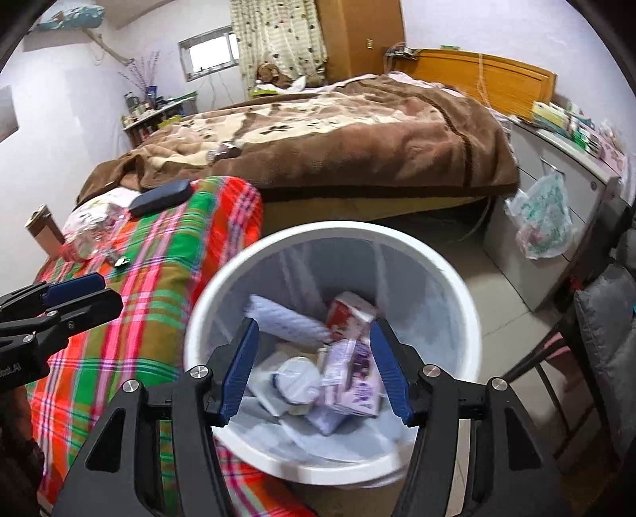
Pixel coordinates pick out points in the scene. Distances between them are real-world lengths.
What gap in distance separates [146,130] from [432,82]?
252.4cm

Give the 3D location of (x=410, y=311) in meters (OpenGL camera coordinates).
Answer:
(0.105, -0.050, -0.242)

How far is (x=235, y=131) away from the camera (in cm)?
90.9

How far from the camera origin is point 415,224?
0.941 m

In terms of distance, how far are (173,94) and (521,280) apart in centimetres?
313.9

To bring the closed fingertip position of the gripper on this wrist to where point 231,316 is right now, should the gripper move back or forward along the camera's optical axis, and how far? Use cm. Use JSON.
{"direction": "forward", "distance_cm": 10.0}

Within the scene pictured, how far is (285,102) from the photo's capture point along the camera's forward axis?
1.264m

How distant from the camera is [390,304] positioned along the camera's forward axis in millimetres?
269

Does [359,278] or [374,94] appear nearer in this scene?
[359,278]

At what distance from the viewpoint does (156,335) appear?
7.57 inches

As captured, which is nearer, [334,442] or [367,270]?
[334,442]

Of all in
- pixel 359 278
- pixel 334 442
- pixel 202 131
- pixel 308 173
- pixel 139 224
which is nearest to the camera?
pixel 334 442

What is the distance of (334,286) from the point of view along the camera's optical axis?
30.0 centimetres

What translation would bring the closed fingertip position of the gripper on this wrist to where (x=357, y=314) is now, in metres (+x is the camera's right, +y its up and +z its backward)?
(0.052, -0.021, -0.147)

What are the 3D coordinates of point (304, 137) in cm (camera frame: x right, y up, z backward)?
(-2.0, 35.1, -61.4)

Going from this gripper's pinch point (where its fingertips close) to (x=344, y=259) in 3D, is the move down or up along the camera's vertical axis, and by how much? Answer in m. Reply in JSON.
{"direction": "up", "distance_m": 0.042}

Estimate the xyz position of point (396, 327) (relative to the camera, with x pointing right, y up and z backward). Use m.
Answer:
(0.099, -0.073, -0.266)

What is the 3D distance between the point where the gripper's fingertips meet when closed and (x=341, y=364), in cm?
10.0

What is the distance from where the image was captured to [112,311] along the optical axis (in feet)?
0.359

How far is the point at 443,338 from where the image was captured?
0.610 ft

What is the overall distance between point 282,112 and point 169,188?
0.948 metres

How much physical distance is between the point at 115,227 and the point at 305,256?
39.4 cm

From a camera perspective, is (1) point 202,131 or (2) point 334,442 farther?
(1) point 202,131

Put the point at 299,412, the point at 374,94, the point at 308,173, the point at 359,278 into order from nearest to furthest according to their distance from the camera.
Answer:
the point at 299,412
the point at 359,278
the point at 308,173
the point at 374,94

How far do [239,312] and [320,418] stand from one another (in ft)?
0.459

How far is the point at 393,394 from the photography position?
7.9 centimetres

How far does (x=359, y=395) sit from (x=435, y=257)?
0.142m
